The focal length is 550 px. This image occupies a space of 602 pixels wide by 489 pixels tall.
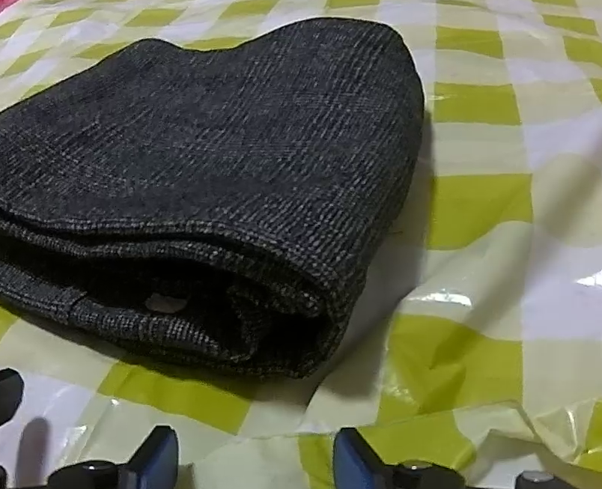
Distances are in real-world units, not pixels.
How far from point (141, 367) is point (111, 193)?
77mm

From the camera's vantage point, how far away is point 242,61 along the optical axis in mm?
304

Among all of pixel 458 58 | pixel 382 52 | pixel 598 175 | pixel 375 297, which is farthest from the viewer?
pixel 458 58

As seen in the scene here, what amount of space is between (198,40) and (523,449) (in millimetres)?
439

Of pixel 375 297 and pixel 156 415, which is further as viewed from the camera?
pixel 375 297

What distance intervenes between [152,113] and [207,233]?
0.446 feet

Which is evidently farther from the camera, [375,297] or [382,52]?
[382,52]

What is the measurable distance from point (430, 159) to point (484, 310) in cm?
10.9

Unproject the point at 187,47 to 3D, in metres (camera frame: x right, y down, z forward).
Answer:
(-0.097, -0.177, 0.469)

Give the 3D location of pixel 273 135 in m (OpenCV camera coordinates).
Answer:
(-0.012, -0.049, 0.248)

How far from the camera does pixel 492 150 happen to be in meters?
0.290

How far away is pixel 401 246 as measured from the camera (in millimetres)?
236

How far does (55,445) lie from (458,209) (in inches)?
7.84

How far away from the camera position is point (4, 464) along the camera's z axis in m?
0.164

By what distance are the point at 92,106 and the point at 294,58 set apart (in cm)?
11.0

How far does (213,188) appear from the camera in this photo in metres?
0.210

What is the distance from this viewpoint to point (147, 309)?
0.201 metres

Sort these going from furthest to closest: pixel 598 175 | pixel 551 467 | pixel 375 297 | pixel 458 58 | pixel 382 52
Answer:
pixel 458 58 > pixel 382 52 > pixel 598 175 > pixel 375 297 > pixel 551 467

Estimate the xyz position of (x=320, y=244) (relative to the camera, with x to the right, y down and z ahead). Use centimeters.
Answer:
(0.6, 0.0, 17.0)

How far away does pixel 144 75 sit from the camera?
1.031ft

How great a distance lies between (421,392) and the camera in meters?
0.183

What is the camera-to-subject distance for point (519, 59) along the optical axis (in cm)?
37.9

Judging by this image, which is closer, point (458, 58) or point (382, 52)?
point (382, 52)
